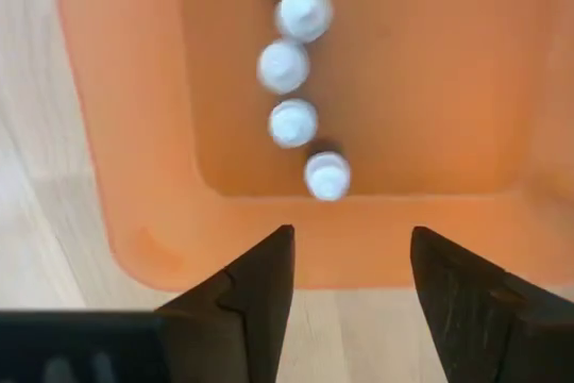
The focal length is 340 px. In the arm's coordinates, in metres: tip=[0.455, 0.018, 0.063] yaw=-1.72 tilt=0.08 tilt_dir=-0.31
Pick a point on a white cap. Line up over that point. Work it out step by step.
White cap: at (327, 168)
Where the gripper would land: (342, 187)
Gap right in the image ≈ -0.009 m
Gap up in the image ≈ 0.018 m
Image right, in the arm's axes = (cos(yaw), sin(yaw)) = (cos(-1.72), sin(-1.72)) = (-0.149, -0.989)
Image up, in the arm's axes = (-sin(yaw), cos(yaw)) = (0.989, -0.149)
Move = gap right · image right + gap up · image up = -0.009 · (-0.149, -0.989) + 0.018 · (0.989, -0.149) = (0.019, 0.006) m
Goal = tip + move = (0.455, 0.018) + (0.019, 0.006) = (0.474, 0.024) m
Length of the move = √(0.019² + 0.006²) = 0.01992 m
Lined up already (within 0.02 m)? 0.01992 < 0.02, so yes
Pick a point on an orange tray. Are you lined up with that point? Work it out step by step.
Orange tray: at (488, 117)
Where the gripper would land: (342, 187)
Gap right in the image ≈ 0.073 m
Gap up in the image ≈ 0.036 m
Image right, in the arm's axes = (cos(yaw), sin(yaw)) = (cos(-1.72), sin(-1.72)) = (-0.149, -0.989)
Image up, in the arm's axes = (-sin(yaw), cos(yaw)) = (0.989, -0.149)
Move = gap right · image right + gap up · image up = 0.073 · (-0.149, -0.989) + 0.036 · (0.989, -0.149) = (0.025, -0.078) m
Goal = tip + move = (0.455, 0.018) + (0.025, -0.078) = (0.480, -0.060) m
Length of the move = √(0.025² + (-0.078)²) = 0.082 m
Lined up (within 0.02 m)? 0.082 ≥ 0.02, so no
